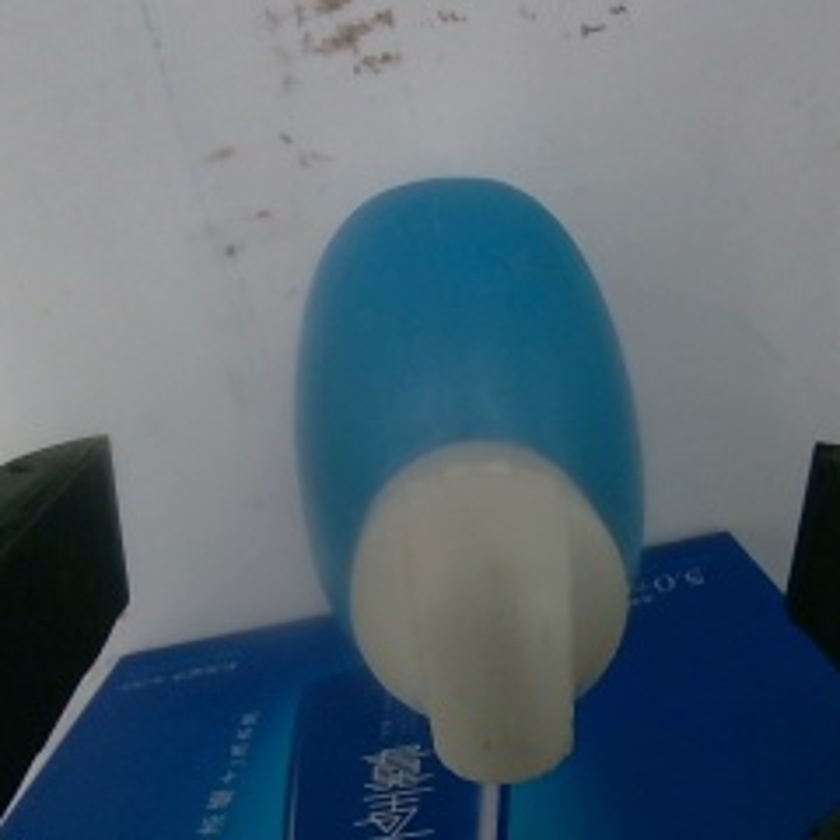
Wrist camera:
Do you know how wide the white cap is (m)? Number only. 0.032
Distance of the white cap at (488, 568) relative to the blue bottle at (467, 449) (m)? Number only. 0.016
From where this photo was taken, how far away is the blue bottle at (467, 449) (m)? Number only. 0.090
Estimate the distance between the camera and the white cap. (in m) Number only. 0.081
